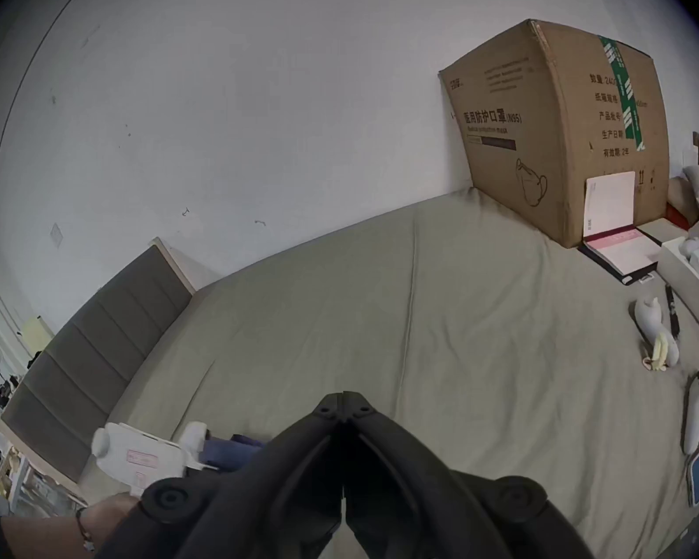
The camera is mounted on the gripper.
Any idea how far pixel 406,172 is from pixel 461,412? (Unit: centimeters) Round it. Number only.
91

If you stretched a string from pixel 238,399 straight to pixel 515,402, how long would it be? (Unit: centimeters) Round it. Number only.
48

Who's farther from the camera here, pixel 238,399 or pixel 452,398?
pixel 238,399

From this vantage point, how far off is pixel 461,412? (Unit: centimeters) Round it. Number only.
27

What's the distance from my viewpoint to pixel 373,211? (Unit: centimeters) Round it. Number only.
104

